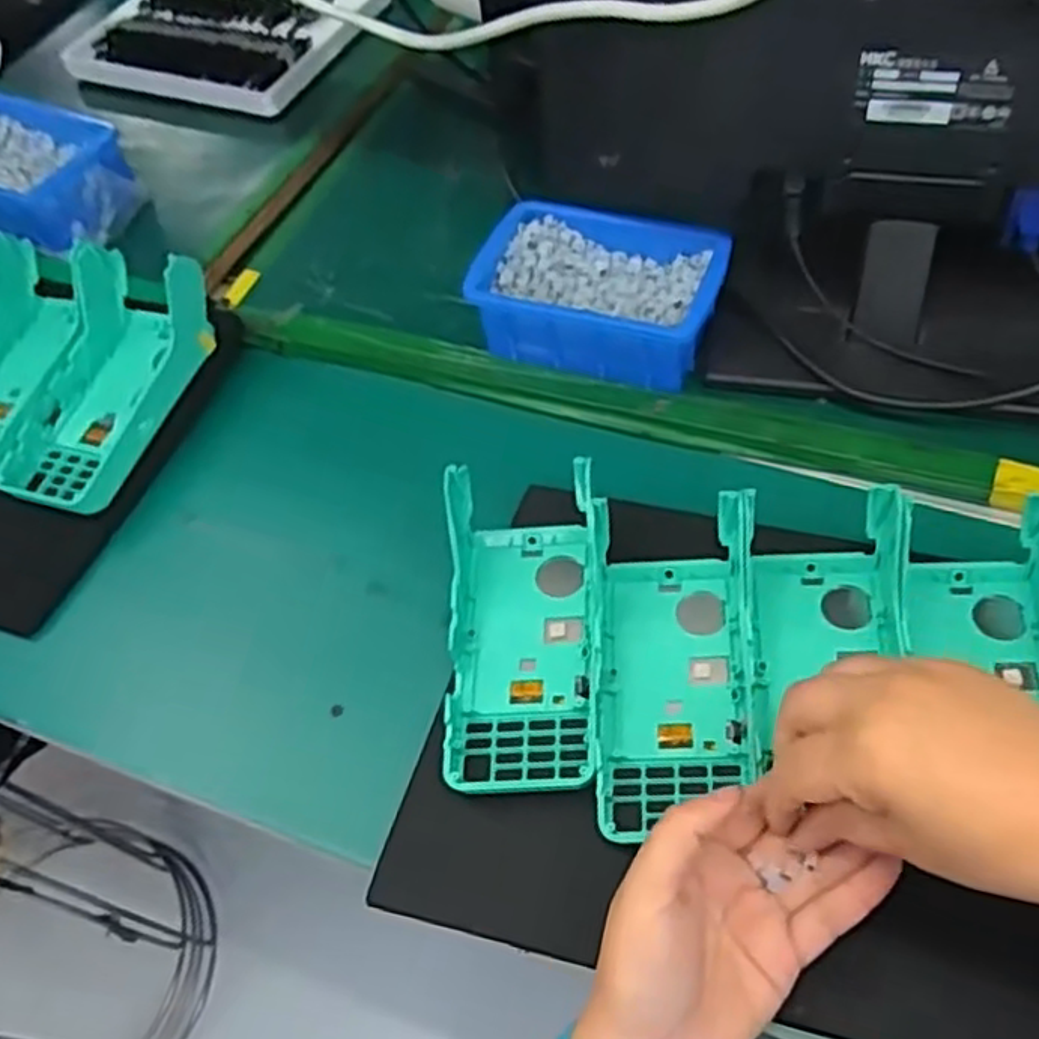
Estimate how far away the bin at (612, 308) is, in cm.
56.9
